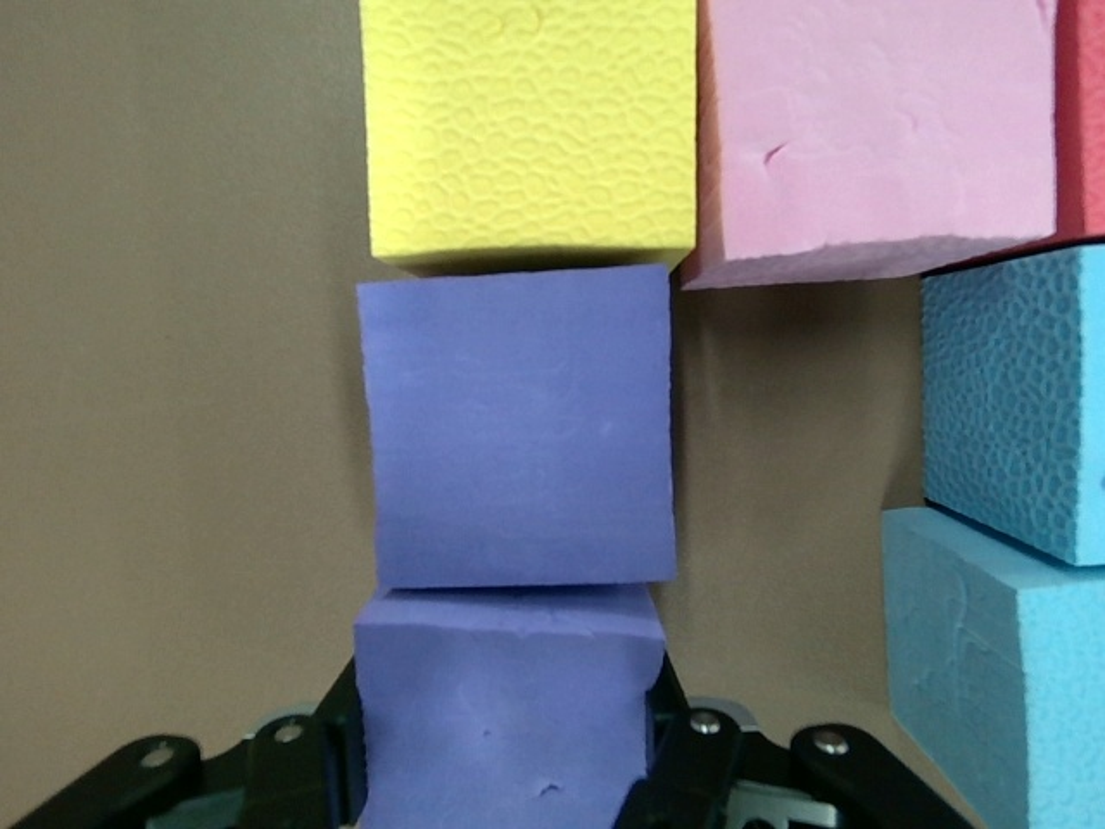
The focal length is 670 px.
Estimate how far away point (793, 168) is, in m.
0.12
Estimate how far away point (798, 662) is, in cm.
19.3
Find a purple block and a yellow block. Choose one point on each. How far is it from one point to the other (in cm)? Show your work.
Purple block: pixel (520, 387), depth ≈ 12.4 cm
Yellow block: pixel (530, 125), depth ≈ 12.0 cm
Gap across the image ≈ 4.7 cm
Depth gap = 12.4 - 12.0 = 0.4 cm
Straight-line distance = √(gap across the image² + depth gap²) = √(4.7² + 0.4²) = 4.7 cm
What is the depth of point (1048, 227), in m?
0.12
